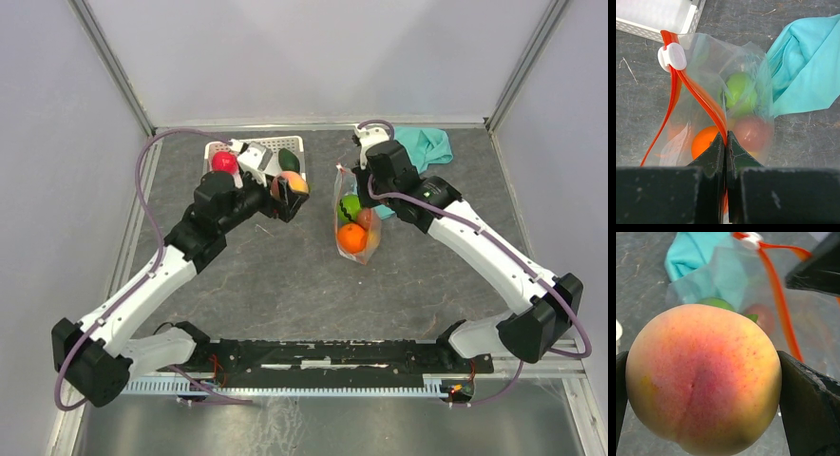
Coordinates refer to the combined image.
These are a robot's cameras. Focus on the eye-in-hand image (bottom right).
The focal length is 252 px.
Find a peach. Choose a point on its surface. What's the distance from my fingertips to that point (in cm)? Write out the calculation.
Where the fingertips would meet: at (702, 356), depth ~ 14.9 cm
Peach: at (702, 379), depth ~ 10.5 cm
Forward = object depth - fingertip depth = 10.5 - 14.9 = -4.4 cm
Right of the fingertips ~ 0.1 cm
Down from the fingertips ~ 0.4 cm
Total distance = sqrt(forward**2 + right**2 + down**2) = sqrt((-4.4)**2 + 0.1**2 + 0.4**2) = 4.4 cm
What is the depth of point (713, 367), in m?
0.106
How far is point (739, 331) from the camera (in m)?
0.115
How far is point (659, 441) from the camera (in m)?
0.372
